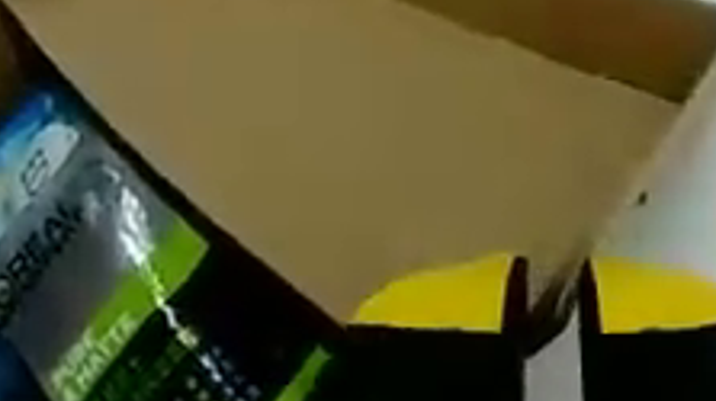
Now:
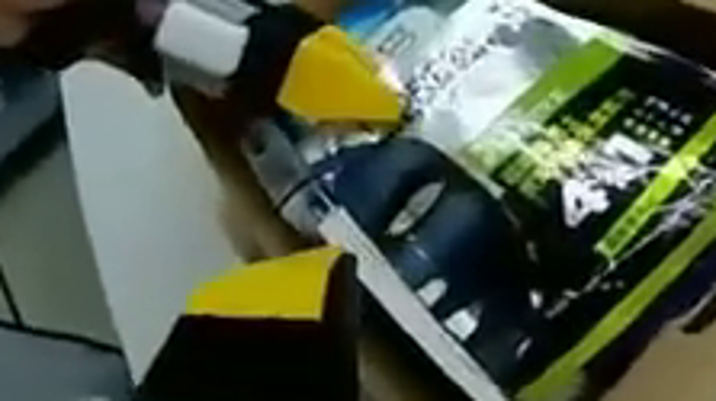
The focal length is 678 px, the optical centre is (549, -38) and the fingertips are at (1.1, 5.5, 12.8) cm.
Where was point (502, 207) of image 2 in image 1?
out of view
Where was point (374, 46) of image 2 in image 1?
[18, 173]
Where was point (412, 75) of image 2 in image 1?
[21, 245]
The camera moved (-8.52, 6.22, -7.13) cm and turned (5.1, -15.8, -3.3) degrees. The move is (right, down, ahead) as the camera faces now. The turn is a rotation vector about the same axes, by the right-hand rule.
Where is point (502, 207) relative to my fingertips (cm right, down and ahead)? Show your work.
Same point in image 1: out of view, so can't triangulate
Depth ~ 20.2 cm
Right of the camera ~ -1.5 cm
Down from the camera ~ 7.7 cm
Offset = (right, down, depth) - fingertips = (-1.5, 7.7, 20.2) - (1.1, 5.5, 12.8) = (-2.6, 2.2, 7.4) cm
Would the fingertips close on that exact spot? no
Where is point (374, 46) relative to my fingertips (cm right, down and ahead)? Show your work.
Same point in image 1: (18, 173)
Lens distortion: too large to triangulate
Depth ~ 35.2 cm
Right of the camera ~ -9.4 cm
Down from the camera ~ 4.5 cm
Offset = (right, down, depth) - fingertips = (-9.4, 4.5, 35.2) - (1.1, 5.5, 12.8) = (-10.5, -1.0, 22.4) cm
Would the fingertips close on that exact spot? no
